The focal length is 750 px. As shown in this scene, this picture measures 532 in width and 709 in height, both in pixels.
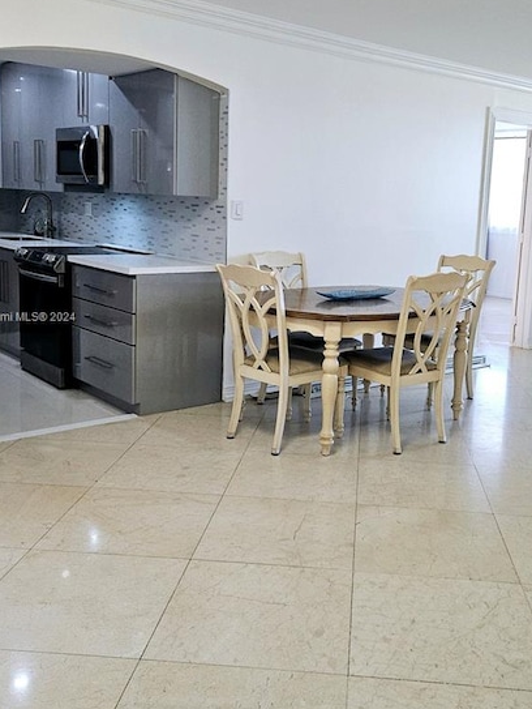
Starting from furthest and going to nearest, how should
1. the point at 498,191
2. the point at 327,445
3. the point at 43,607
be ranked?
the point at 498,191
the point at 327,445
the point at 43,607

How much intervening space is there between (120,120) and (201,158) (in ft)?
2.50

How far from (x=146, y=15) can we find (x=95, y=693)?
11.2 ft

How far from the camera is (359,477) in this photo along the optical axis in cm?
354

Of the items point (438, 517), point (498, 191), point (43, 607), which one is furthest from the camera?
point (498, 191)

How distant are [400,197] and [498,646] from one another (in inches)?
148

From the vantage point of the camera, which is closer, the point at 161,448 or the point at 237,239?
the point at 161,448

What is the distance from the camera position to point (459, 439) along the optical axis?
13.6 feet

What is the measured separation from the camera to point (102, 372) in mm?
4640

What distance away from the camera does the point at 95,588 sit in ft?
8.32

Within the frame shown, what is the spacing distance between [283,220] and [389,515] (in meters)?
2.30

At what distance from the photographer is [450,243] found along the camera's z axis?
579 centimetres

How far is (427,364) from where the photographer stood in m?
4.10

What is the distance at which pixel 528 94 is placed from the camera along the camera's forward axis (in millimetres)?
6029

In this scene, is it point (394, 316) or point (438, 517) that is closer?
point (438, 517)

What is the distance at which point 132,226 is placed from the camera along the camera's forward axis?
558 centimetres

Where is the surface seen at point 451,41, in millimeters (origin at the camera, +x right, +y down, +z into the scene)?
(1205, -2033, 4682)

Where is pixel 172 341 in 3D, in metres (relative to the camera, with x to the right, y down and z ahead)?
(-0.54, -0.08, 4.46)

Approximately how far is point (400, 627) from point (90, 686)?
2.99 ft

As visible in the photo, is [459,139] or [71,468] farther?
[459,139]

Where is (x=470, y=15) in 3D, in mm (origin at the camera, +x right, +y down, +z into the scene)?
(1141, -1899, 4023)

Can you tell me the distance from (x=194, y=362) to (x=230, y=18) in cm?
203

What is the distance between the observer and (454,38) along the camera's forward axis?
4604 mm
